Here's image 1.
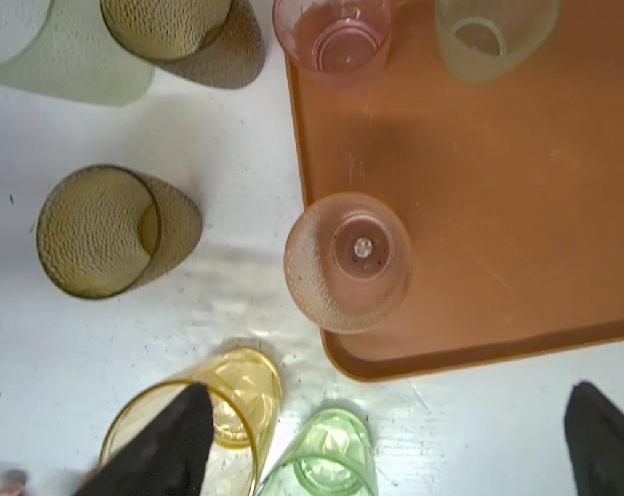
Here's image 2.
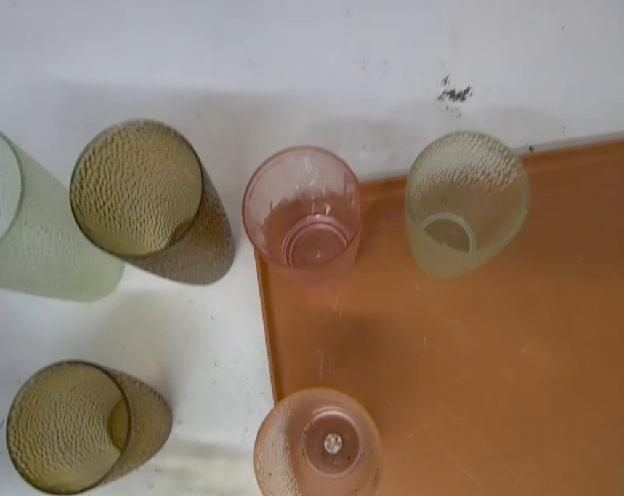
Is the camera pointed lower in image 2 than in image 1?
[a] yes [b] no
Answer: b
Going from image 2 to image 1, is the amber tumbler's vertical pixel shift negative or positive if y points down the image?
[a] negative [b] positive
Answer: a
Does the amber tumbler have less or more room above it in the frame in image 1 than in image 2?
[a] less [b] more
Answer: a
